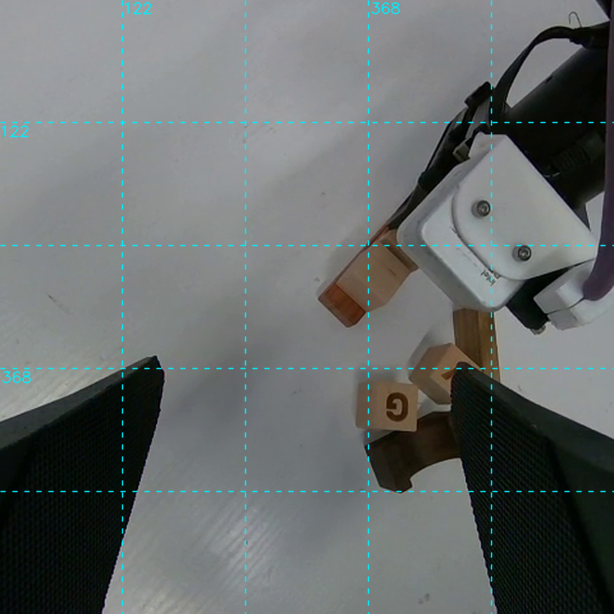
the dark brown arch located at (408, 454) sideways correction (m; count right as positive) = 0.06
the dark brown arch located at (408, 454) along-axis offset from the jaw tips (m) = 0.05
